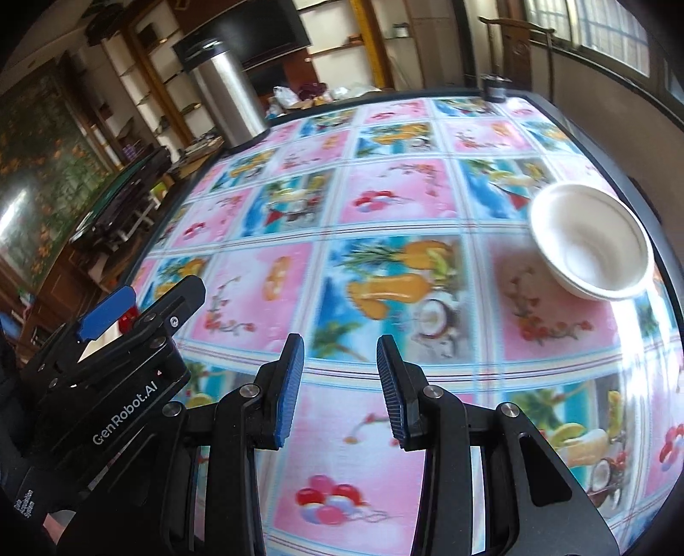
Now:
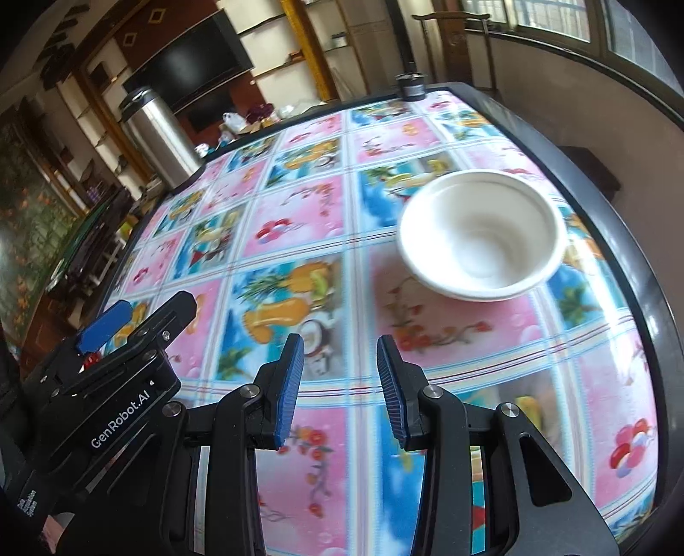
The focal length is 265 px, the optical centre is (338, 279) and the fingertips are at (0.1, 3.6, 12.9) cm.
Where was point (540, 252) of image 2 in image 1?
[632, 266]
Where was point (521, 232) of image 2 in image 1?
[614, 247]
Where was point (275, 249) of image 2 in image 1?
[381, 220]
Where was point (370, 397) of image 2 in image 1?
[497, 384]
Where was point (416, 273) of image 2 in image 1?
[549, 266]
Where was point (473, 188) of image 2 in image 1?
[581, 199]
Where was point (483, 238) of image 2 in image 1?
[582, 246]
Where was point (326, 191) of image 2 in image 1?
[429, 172]
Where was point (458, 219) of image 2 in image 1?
[565, 225]
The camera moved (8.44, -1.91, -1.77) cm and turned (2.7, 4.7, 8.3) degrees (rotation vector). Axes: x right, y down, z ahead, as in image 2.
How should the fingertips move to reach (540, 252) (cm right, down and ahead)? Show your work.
In image 1: (632, 266)
Lens distortion: too large to triangulate
Estimated depth ≈ 15.5 cm
Right of the camera ≈ 15.2 cm
Down from the camera ≈ -2.0 cm
Offset = (right, down, depth) − fingertips = (15.2, -2.0, 15.5) − (0.1, 3.6, 12.9) = (15.1, -5.6, 2.6) cm
Is that point where the fingertips would close? no
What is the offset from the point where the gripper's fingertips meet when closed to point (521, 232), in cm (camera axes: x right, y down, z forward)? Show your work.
In image 1: (614, 247)
Lens distortion: too large to triangulate
Estimated depth ≈ 18.1 cm
Right of the camera ≈ 15.4 cm
Down from the camera ≈ -3.9 cm
Offset = (right, down, depth) − fingertips = (15.4, -3.9, 18.1) − (0.1, 3.6, 12.9) = (15.3, -7.5, 5.2) cm
Is that point where the fingertips would close? no
